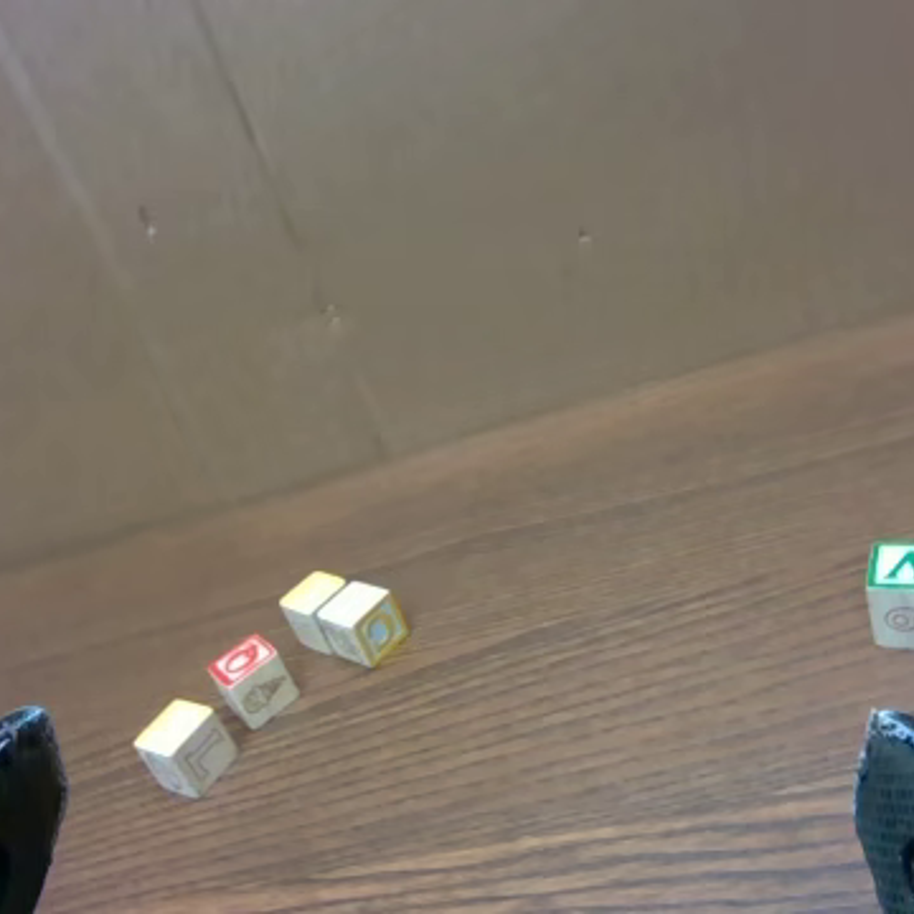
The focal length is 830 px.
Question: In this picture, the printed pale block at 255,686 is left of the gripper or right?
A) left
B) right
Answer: A

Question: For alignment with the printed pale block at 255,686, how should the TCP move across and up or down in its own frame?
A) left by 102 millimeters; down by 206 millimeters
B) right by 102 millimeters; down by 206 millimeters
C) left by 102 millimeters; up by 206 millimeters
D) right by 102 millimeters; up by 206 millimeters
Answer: A

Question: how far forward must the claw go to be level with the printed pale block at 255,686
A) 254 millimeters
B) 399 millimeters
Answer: A

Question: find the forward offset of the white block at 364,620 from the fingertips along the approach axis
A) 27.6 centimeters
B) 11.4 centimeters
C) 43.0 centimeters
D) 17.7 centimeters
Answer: A

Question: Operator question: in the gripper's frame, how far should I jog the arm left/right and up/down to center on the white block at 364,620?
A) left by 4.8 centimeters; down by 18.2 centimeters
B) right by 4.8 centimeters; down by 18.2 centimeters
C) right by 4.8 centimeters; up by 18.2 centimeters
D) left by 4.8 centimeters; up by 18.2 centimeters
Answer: A

